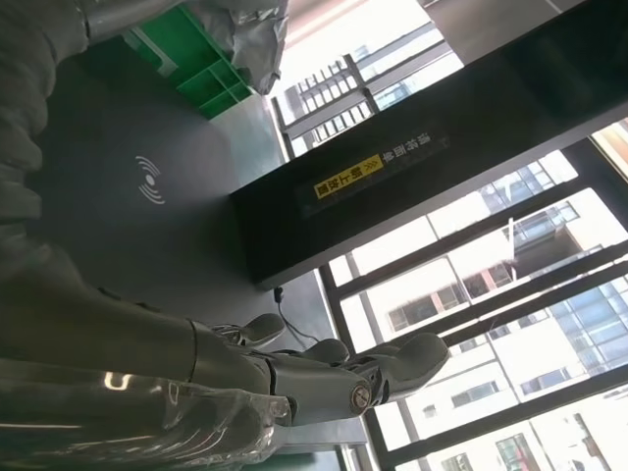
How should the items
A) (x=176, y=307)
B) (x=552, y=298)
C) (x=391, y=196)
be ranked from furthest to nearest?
(x=552, y=298), (x=391, y=196), (x=176, y=307)

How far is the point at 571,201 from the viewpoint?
293.3cm

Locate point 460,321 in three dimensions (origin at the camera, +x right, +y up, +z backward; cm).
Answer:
(107.9, -63.3, -305.4)

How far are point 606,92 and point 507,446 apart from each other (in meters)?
2.776

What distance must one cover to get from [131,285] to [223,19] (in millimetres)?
406

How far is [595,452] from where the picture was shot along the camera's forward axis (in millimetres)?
2374

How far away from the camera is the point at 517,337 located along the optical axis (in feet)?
9.206

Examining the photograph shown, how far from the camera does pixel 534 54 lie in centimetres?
49.2

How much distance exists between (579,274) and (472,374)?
980mm

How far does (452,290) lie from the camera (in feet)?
10.424

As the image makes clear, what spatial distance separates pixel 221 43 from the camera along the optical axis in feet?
1.939

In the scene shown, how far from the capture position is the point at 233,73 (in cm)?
62.5

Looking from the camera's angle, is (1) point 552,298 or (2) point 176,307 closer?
(2) point 176,307

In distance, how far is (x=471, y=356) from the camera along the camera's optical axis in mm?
2910

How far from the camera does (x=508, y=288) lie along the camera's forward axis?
293.8 centimetres

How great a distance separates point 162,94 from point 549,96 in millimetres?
474

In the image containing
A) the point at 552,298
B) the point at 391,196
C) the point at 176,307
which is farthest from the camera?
the point at 552,298

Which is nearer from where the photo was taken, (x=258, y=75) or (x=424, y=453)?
(x=258, y=75)

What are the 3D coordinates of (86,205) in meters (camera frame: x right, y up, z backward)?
(-0.174, 0.023, -0.329)

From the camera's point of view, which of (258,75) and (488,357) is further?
(488,357)

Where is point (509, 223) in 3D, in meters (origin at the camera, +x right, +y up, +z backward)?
(1.471, 0.091, -3.110)

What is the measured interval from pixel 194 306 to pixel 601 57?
0.513 metres

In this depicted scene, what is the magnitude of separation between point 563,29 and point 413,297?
2.976m
